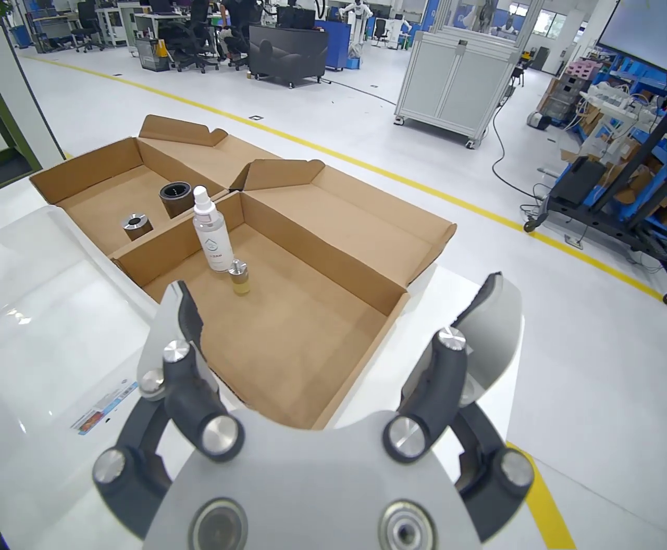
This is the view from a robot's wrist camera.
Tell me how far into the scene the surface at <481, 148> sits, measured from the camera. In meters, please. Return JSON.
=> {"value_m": 2.53}
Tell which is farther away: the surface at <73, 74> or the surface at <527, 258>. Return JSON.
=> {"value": "surface at <73, 74>"}
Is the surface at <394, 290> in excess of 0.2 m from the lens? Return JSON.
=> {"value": true}
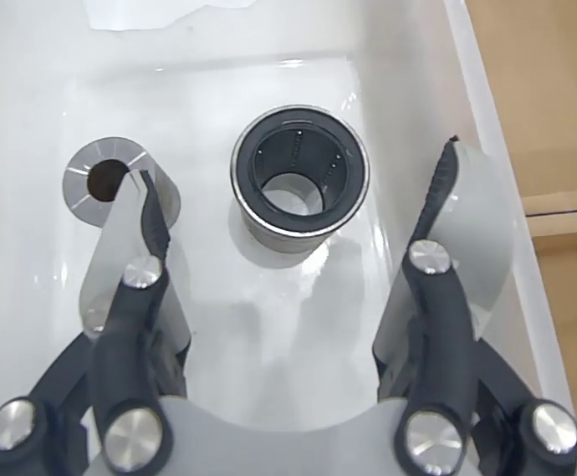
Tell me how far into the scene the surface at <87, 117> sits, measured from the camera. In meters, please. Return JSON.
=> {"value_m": 0.22}
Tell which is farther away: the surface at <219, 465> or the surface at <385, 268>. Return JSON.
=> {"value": "surface at <385, 268>"}
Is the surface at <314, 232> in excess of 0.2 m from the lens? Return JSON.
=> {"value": false}
